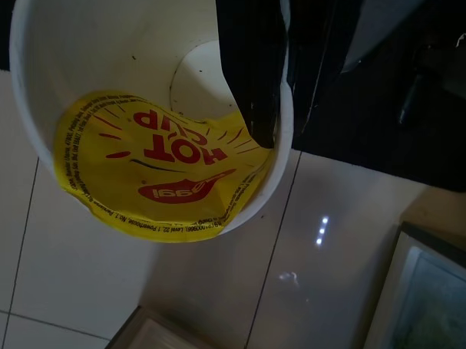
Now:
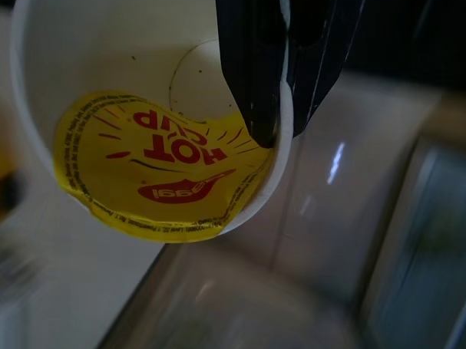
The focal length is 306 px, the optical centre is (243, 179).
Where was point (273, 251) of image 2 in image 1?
[248, 331]
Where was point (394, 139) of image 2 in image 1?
[381, 220]
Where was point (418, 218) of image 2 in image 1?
[405, 309]
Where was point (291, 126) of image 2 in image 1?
on the gripper
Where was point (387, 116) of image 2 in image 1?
[373, 195]
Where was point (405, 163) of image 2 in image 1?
[392, 245]
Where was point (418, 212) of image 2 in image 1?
[404, 303]
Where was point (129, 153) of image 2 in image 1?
on the gripper
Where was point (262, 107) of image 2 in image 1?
on the gripper
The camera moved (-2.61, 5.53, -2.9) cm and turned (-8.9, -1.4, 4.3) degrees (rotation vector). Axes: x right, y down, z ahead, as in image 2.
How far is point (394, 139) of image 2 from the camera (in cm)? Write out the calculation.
In image 1: (381, 220)
Lens distortion: small
With the camera's turn undone = (381, 220) rotated by (8.9, 1.4, -4.3) degrees = (390, 162)
Disparity in y = 162 - 139 = 23 px
Pixels from centre = 162 - 179 = -17 px
Depth = (focal length × move down - pixels from centre × move ahead) / disparity = (306 × 5.53 - (-17) × (-2.9)) / 23 = (1692.18 - 49.3) / 23 = 1642.88 / 23 = 71.4 cm
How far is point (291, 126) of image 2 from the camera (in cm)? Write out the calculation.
In image 1: it moves with the camera, so can't triangulate
Depth by eye ≈ 7.5 cm
